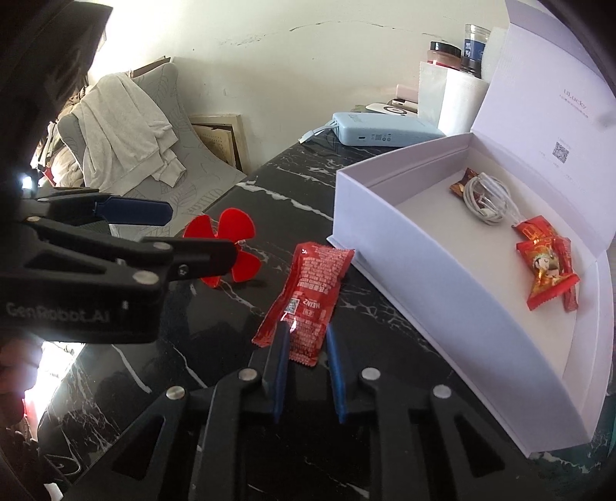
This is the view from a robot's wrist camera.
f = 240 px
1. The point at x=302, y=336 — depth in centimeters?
12.7
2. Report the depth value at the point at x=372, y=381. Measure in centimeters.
7.3
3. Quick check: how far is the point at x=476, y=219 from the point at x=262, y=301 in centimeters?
20.3
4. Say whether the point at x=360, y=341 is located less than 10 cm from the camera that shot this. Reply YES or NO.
NO
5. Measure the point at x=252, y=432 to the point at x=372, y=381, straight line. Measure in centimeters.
7.2
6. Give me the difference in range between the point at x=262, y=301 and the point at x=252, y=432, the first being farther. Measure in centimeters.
4.7
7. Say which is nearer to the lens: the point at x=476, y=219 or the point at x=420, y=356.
point at x=420, y=356
